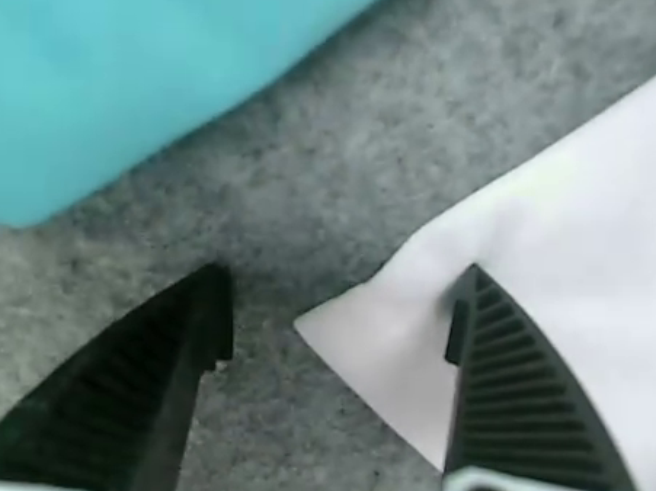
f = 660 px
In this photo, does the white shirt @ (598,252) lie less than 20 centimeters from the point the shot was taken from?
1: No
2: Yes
2: Yes
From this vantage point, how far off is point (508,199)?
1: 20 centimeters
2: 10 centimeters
2: 10 centimeters
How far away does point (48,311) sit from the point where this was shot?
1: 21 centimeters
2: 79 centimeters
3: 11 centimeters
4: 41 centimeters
3: 11 centimeters
